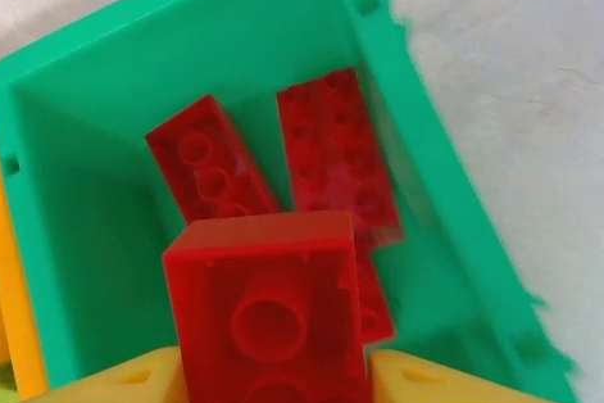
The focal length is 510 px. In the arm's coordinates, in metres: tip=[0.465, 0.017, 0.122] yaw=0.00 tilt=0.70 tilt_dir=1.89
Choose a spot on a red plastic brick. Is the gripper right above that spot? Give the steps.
Red plastic brick: at (273, 377)
Spot straight below the gripper: (277, 376)
Offset right in the image ≈ 0.001 m
Offset up in the image ≈ 0.001 m
Image right, in the arm's axes = (cos(yaw), sin(yaw)) = (cos(0.00), sin(0.00)) = (1.000, 0.000)
Image up, in the arm's axes = (-sin(yaw), cos(yaw)) = (0.000, 1.000)
Move = offset right × image right + offset up × image up = 0.001 × (1.000, 0.000) + 0.001 × (0.000, 1.000) = (0.001, 0.001) m
Goal = tip + move = (0.465, 0.017) + (0.001, 0.001) = (0.466, 0.018) m
Length of the move = √(0.001² + 0.001²) = 0.001 m
Lined up (within 0.02 m)? 0.001 < 0.02, so yes
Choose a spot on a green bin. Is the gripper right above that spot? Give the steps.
Green bin: at (250, 18)
Spot straight below the gripper: (277, 376)
Offset right in the image ≈ -0.019 m
Offset up in the image ≈ 0.099 m
Image right, in the arm's axes = (cos(yaw), sin(yaw)) = (cos(0.00), sin(0.00)) = (1.000, 0.000)
Image up, in the arm's axes = (-sin(yaw), cos(yaw)) = (0.000, 1.000)
Move = offset right × image right + offset up × image up = -0.019 × (1.000, 0.000) + 0.099 × (0.000, 1.000) = (-0.019, 0.099) m
Goal = tip + move = (0.465, 0.017) + (-0.019, 0.099) = (0.446, 0.116) m
Length of the move = √((-0.019)² + 0.099²) = 0.101 m
Lined up (within 0.02 m)? 0.101 ≥ 0.02, so no
